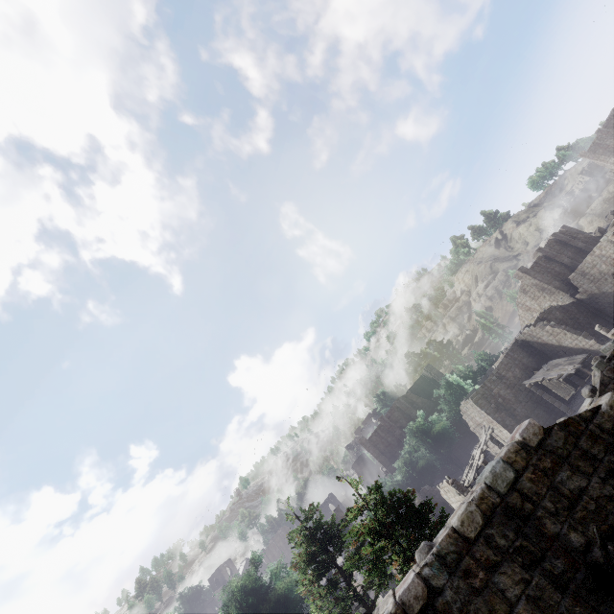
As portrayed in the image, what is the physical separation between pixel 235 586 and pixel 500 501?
3647cm

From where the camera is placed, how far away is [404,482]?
131 feet

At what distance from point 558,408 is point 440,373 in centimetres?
3143

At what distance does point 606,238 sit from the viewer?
31156 millimetres

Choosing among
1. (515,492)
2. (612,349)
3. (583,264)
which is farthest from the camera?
(583,264)

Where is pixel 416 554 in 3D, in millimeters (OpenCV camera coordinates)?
(2277, 5120, 6363)

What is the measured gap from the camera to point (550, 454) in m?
6.65

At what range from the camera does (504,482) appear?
6465 millimetres

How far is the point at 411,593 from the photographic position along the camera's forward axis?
5.73 meters

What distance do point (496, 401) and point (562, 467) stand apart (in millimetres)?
29517

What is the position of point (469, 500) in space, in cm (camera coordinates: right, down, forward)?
(344, 409, 649)

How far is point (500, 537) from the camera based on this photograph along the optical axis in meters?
6.03

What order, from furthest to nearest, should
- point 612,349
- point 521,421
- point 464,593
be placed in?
1. point 521,421
2. point 612,349
3. point 464,593

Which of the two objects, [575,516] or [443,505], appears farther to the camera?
[443,505]

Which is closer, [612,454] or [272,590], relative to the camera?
[612,454]

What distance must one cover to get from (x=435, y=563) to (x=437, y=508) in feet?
118

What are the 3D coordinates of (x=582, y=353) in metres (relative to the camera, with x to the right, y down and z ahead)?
(27.26, 4.60, 30.34)

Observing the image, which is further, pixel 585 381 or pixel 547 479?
pixel 585 381

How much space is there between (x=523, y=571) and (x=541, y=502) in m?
1.31

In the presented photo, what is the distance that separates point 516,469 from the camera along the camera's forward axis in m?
6.59

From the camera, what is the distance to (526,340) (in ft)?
113

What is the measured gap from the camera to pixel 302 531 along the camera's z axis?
2011cm

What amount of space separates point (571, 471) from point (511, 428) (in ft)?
94.1
